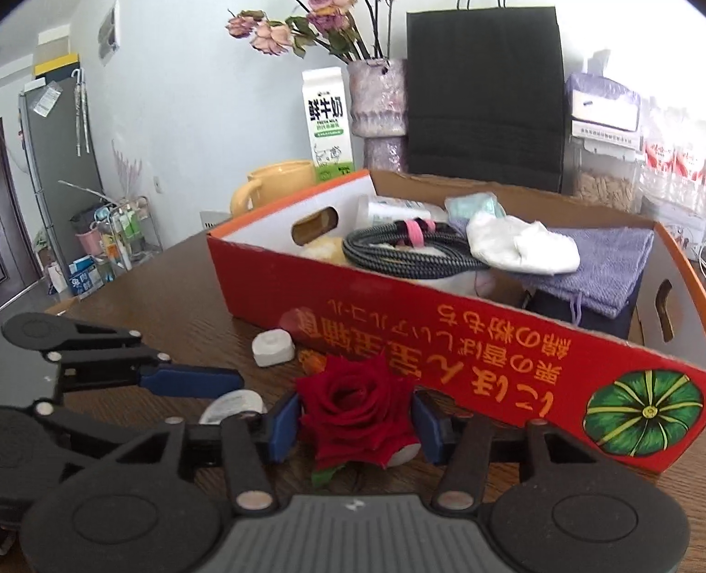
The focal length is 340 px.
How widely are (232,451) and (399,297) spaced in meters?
0.103

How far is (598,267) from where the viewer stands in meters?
0.168

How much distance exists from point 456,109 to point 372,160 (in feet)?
0.631

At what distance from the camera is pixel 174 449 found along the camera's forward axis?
0.216ft

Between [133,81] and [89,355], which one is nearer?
[89,355]

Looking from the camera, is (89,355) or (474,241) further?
(474,241)

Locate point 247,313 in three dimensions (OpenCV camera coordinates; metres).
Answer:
(-0.080, 0.019, 0.250)

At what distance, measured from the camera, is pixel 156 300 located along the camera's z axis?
31.3 cm

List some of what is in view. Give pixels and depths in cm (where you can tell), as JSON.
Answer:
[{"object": "red rose", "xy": [356, 411], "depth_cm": 11.8}, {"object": "disc", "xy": [239, 404]}, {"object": "red cardboard box", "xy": [448, 351], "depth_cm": 15.1}]

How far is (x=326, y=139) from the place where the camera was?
0.567 meters

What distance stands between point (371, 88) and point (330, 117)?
8.9 centimetres

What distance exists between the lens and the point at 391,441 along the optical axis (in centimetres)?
11.6

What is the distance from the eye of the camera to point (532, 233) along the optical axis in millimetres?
177

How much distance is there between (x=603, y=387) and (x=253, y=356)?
20.6 cm

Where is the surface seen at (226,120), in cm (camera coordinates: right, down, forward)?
(-39.7, -53.4, 94.1)

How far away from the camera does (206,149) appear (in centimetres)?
106.5

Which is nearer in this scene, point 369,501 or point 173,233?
point 369,501

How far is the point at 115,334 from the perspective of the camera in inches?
6.01
